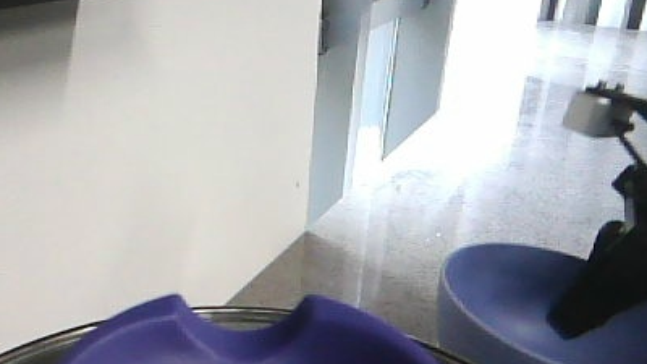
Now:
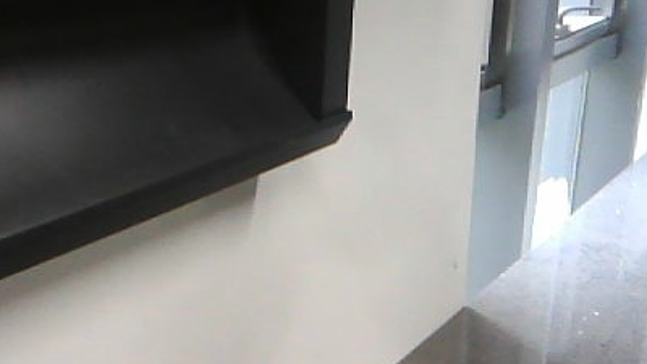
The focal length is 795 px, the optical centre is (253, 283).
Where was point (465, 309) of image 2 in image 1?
[306, 234]
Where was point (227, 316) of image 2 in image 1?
[37, 214]
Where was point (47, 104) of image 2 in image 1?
out of view
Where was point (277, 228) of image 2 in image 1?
[101, 106]
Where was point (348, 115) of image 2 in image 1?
out of view
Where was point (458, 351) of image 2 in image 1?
[304, 276]
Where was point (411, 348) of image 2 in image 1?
[253, 274]
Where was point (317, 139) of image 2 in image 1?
out of view
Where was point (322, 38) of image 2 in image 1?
out of view
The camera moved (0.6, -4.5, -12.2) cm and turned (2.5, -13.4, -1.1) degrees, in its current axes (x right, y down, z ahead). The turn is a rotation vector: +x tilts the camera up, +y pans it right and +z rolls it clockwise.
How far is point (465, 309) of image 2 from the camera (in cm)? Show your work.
Same point in image 1: (306, 234)
Lens distortion: small
Corrected for the turn = (306, 234) rotated by (-2.5, 13.4, 1.1) degrees = (500, 270)
Disparity in y = 270 - 309 = -39 px
Pixels from centre = 270 - 283 = -13 px
Depth = (focal length * move down - pixels from centre * move ahead) / disparity = (795 * (-4.5) - (-13) * (-12.2)) / (-39) = (-3577.5 - 158.6) / (-39) = -3736.1 / (-39) = 95.8 cm
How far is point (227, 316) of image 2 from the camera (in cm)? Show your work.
Same point in image 1: (37, 214)
Lens distortion: small
Corrected for the turn = (37, 214) rotated by (-2.5, 13.4, 1.1) degrees = (229, 249)
Disparity in y = 249 - 316 = -67 px
Pixels from centre = 249 - 283 = -34 px
Depth = (focal length * move down - pixels from centre * move ahead) / disparity = (795 * (-4.5) - (-34) * (-12.2)) / (-67) = (-3577.5 - 414.8) / (-67) = -3992.3 / (-67) = 59.6 cm
